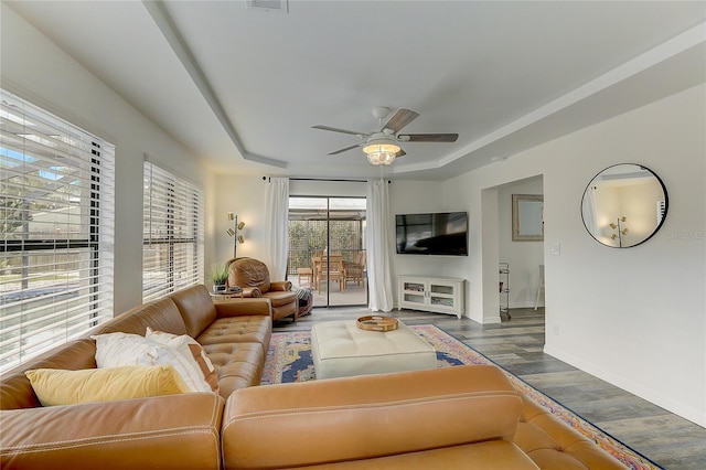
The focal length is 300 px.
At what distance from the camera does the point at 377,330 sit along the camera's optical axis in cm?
275

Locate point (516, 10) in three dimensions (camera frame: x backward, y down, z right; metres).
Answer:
(-1.67, -1.23, 0.90)

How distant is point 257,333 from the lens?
109 inches

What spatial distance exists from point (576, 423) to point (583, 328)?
1.29m

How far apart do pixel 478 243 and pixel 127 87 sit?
4716 millimetres

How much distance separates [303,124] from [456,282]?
3551mm

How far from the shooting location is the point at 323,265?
5.94m

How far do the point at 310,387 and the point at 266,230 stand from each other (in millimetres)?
4750

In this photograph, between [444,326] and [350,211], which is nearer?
[444,326]

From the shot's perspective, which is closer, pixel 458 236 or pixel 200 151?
pixel 200 151

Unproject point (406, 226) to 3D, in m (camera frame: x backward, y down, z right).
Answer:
(-5.68, -0.15, 1.00)

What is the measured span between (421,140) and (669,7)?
5.33 ft

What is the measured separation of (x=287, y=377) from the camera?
2842 millimetres

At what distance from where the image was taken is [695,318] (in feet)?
7.28

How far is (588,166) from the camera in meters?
3.05

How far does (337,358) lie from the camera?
88.0 inches

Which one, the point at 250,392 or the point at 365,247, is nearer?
the point at 250,392

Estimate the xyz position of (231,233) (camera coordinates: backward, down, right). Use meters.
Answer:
(-5.22, -0.03, -2.09)

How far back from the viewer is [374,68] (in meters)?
2.25

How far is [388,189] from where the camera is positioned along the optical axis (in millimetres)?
5844

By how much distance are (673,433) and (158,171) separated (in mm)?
4784

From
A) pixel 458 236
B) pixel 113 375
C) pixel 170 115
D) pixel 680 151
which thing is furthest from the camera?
pixel 458 236

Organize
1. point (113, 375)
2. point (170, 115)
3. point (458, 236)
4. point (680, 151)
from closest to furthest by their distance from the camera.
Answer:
point (113, 375)
point (680, 151)
point (170, 115)
point (458, 236)
